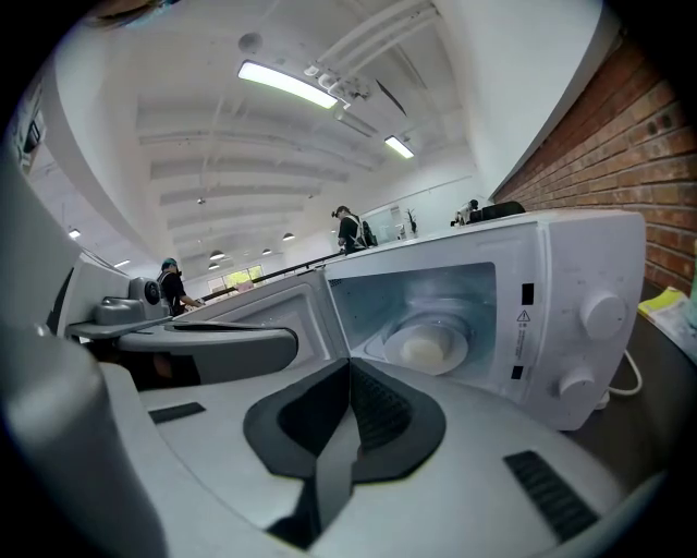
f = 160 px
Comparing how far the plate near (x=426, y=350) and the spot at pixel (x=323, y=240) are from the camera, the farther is the spot at pixel (x=323, y=240).
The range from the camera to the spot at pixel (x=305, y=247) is 542 cm.
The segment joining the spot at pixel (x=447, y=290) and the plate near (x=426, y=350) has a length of 26 cm.
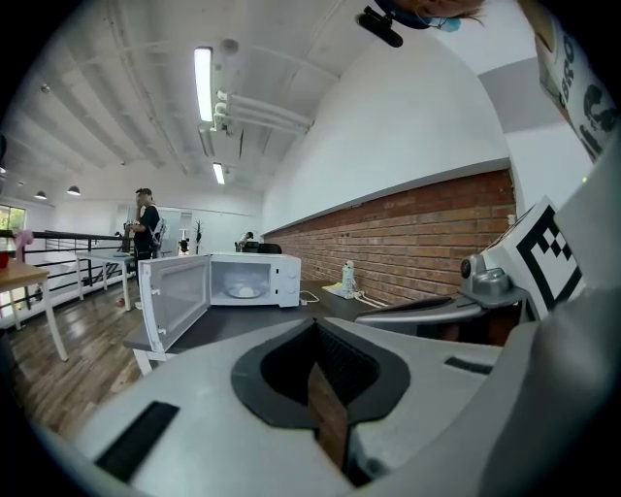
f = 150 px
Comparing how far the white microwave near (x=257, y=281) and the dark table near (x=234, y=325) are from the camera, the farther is the white microwave.
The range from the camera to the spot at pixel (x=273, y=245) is 201 cm.
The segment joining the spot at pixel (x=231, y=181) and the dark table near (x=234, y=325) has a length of 506 cm.
